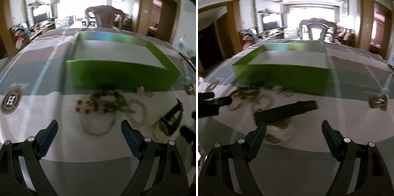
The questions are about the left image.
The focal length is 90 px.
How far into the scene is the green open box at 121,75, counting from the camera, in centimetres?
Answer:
That's 16.7 cm.
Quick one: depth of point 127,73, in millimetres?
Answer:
Point 127,73 sits about 163 mm away.
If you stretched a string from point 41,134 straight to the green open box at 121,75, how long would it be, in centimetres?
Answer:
Around 15.7 cm, point to point.
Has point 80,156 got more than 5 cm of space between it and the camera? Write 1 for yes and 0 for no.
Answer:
1
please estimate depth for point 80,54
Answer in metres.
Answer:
Its depth is about 0.271 m.
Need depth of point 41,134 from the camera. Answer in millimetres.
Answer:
72 mm or so.
